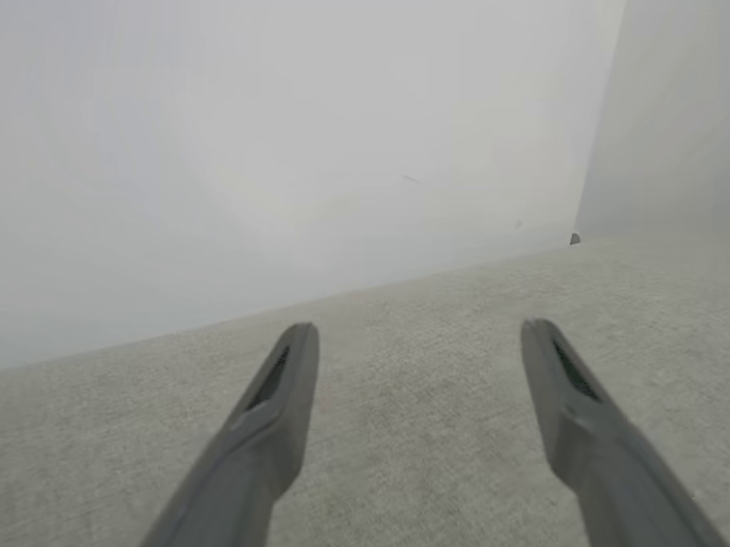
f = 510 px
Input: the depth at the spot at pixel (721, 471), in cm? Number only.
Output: 16.8
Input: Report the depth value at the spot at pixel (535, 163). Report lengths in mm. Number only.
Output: 557
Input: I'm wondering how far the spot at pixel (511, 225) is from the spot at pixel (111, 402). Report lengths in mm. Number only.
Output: 460
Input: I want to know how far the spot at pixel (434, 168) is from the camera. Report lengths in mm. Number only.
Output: 494
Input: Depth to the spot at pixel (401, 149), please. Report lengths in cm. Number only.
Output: 46.9
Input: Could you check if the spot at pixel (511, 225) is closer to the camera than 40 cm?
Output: no
